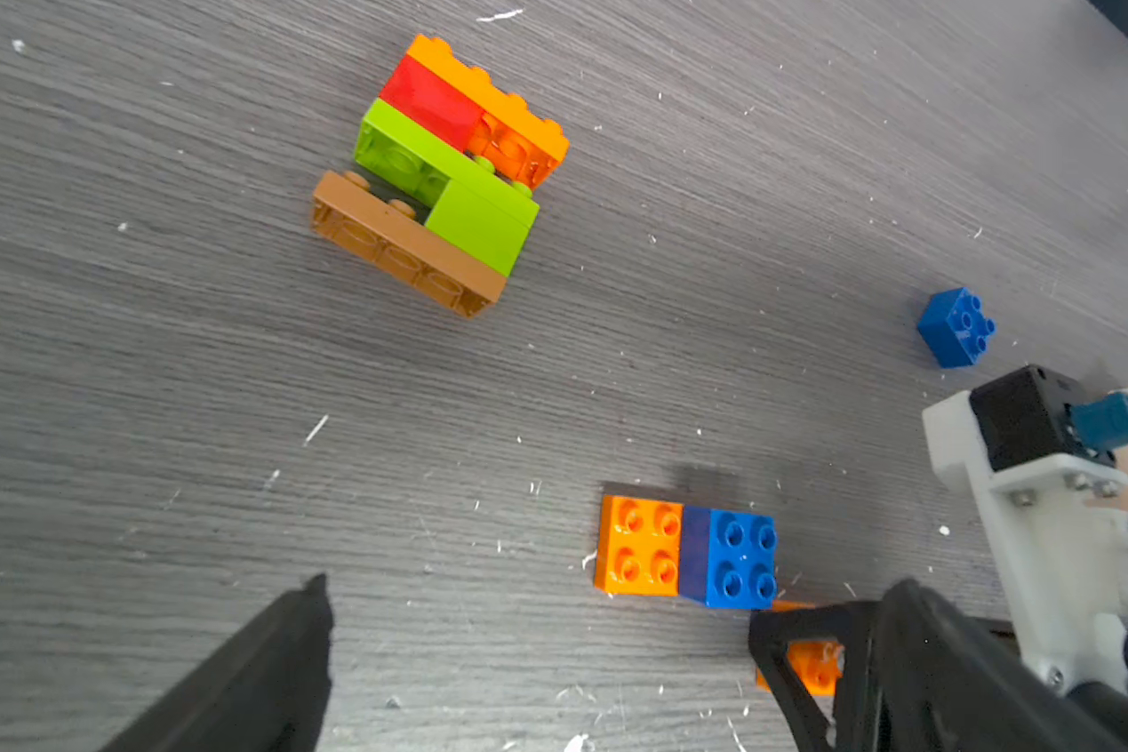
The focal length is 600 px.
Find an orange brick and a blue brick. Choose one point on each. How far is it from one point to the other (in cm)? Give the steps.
Orange brick: pixel (636, 565), depth ≈ 22.2 cm
Blue brick: pixel (725, 540), depth ≈ 22.0 cm
Gap across the image ≈ 3.4 cm
Depth gap = 22.2 − 22.0 = 0.2 cm
Total distance = √(gap across the image² + depth gap²) = √(3.4² + 0.2²) = 3.4 cm
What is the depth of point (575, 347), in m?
0.24
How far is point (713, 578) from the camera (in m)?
0.22
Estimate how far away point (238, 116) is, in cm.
20.2
